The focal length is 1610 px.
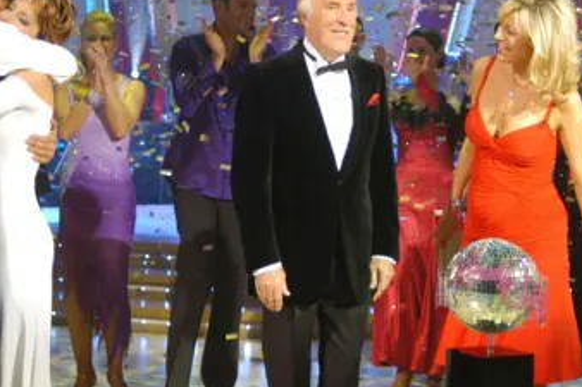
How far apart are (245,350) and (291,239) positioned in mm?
3670

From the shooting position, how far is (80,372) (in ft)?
22.0

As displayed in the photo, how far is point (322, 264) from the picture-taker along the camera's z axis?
184 inches

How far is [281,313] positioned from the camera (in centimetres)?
471

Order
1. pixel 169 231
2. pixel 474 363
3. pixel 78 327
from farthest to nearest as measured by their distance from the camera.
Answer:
pixel 169 231
pixel 78 327
pixel 474 363

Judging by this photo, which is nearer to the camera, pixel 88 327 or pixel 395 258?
pixel 395 258

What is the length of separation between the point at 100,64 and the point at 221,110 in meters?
0.57

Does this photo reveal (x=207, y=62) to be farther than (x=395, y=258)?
Yes

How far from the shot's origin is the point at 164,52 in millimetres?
12338

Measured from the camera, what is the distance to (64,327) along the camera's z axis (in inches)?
352

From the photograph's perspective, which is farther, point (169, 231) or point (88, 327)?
point (169, 231)

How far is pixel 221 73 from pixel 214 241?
708 mm

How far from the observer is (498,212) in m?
4.89

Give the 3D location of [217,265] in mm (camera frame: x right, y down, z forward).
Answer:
(-308, 304, 6794)

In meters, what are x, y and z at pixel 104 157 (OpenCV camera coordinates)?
(-0.77, -0.15, 6.69)

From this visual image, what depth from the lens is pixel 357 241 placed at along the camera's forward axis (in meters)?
4.70

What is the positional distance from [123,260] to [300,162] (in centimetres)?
223

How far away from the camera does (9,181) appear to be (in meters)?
4.25

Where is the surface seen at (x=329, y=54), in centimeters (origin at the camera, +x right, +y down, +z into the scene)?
(11, -41, 469)

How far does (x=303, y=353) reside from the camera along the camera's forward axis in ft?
15.5

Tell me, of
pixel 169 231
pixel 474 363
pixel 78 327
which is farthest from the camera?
pixel 169 231

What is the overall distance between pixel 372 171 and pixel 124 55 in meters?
8.48

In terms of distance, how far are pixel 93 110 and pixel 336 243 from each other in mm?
2252
